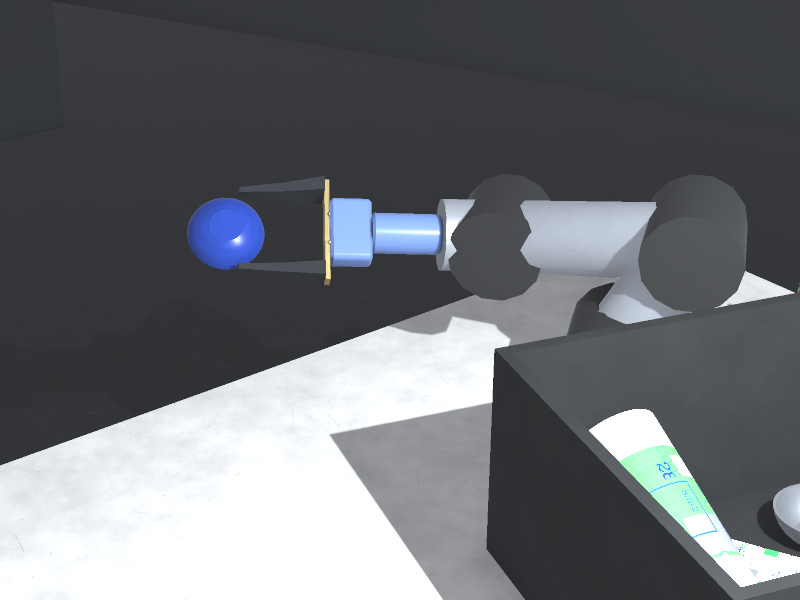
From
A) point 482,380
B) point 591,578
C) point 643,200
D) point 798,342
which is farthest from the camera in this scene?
point 643,200

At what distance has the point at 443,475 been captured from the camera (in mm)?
1656

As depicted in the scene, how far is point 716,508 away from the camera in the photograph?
63.02 inches

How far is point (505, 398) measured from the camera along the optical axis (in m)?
1.436

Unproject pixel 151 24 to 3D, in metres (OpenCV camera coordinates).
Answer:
(-0.830, -0.920, 5.306)

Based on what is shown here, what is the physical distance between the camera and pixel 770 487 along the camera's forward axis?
1.633 metres

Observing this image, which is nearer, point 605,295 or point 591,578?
point 591,578

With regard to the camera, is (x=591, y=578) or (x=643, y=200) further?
(x=643, y=200)

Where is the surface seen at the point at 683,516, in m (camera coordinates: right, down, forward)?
(0.239, 0.183, 1.340)

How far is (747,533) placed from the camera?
1562 mm

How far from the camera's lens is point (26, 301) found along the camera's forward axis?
3.450 metres

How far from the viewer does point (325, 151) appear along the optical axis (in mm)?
4273

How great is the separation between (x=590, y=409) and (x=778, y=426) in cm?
22.8

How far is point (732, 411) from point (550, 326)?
1.394 ft

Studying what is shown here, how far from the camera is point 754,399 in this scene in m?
1.573

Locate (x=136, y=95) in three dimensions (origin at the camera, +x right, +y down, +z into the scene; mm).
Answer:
(-774, -601, 4665)

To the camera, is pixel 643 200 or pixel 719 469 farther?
pixel 643 200

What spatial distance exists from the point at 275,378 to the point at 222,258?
0.607ft

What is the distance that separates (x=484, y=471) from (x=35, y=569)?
0.468 meters

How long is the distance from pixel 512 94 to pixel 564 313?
9.138 ft

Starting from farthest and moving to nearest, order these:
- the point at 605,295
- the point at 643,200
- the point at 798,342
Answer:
the point at 643,200, the point at 605,295, the point at 798,342

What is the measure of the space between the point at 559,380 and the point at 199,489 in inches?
15.95

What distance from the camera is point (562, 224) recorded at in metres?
1.684
